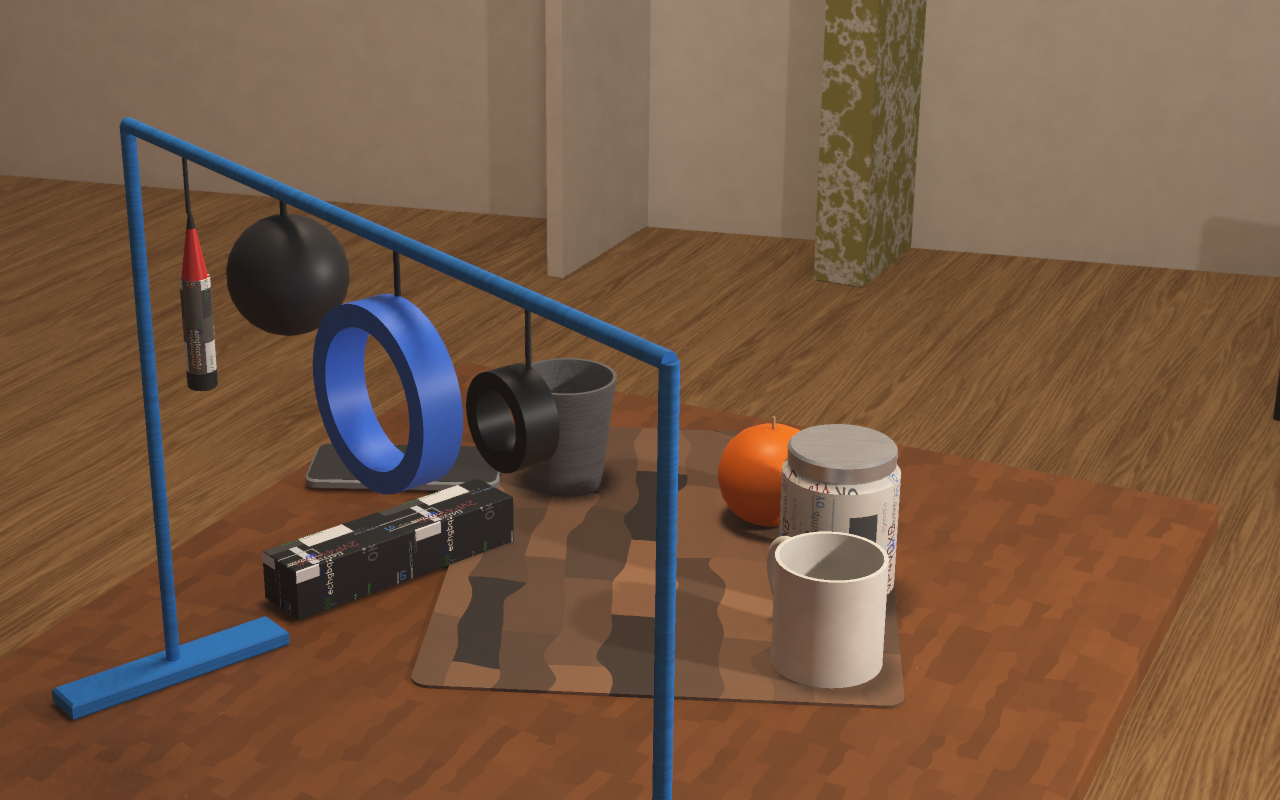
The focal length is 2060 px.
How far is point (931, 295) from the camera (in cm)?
424.6
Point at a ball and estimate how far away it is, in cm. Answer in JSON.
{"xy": [287, 274], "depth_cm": 109.6}
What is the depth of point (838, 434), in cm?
147.8
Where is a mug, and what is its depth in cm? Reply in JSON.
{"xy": [827, 613], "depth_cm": 134.9}
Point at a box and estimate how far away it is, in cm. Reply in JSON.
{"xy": [387, 548], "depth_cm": 148.4}
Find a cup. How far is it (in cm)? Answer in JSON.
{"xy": [579, 425], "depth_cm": 161.3}
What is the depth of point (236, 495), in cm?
331.4
